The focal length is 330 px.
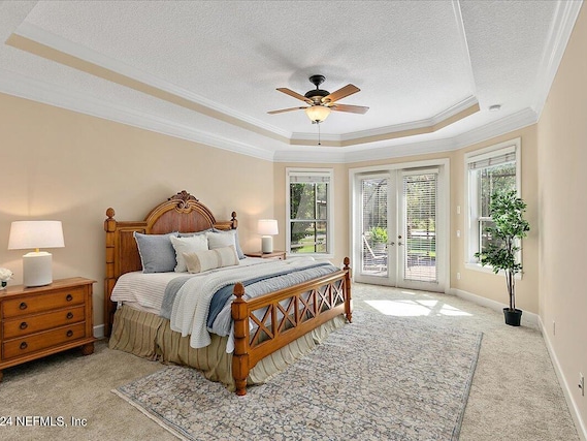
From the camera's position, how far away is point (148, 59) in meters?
3.14

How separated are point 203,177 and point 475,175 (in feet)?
13.7

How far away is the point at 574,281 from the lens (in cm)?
211

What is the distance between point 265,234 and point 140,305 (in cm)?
256

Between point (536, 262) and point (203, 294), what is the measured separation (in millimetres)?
3860

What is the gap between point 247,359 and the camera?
2527 millimetres

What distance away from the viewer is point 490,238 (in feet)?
15.4

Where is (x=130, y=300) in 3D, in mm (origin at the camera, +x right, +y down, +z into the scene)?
(-1685, 823, 3468)

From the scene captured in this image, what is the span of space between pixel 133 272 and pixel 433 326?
359cm

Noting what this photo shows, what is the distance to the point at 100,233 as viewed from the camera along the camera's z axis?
12.4 ft

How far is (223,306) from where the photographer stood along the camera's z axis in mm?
2667

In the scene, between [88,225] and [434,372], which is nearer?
[434,372]

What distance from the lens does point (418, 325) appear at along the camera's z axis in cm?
391

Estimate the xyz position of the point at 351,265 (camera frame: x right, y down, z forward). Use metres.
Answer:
(1.17, 0.91, 6.59)

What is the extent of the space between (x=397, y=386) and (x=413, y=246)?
371cm

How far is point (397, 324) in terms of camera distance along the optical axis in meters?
3.96

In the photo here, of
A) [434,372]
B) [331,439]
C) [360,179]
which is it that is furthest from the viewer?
[360,179]

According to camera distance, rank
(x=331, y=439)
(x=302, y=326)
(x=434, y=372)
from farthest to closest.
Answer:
(x=302, y=326) > (x=434, y=372) > (x=331, y=439)

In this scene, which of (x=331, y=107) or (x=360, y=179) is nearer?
(x=331, y=107)

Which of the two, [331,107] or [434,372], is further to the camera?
[331,107]

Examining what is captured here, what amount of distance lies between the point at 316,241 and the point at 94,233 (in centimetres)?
392

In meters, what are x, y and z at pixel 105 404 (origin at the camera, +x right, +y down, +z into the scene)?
(-1.34, 1.31, 2.39)

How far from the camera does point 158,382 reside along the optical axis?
2.69 m
